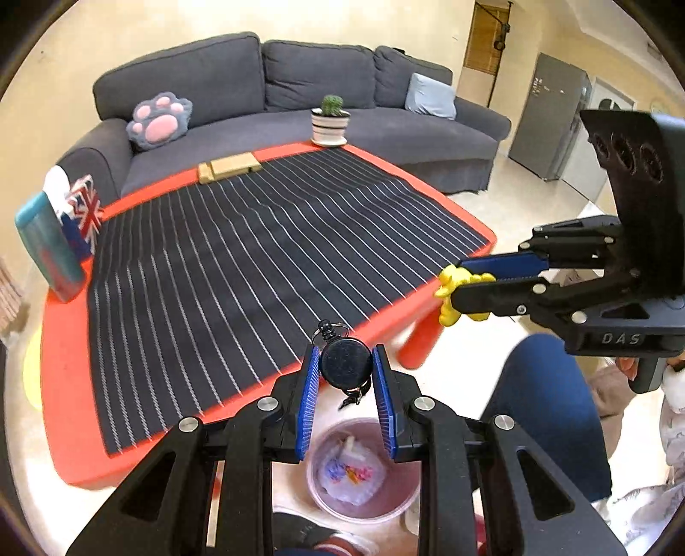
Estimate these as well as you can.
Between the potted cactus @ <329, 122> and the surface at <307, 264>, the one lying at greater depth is the potted cactus @ <329, 122>.
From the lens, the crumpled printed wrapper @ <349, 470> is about 0.509 metres away.
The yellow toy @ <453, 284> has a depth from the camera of 0.135 metres.
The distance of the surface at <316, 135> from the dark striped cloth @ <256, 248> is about 0.412 metres.
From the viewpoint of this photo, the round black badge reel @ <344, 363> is 0.115 metres away.
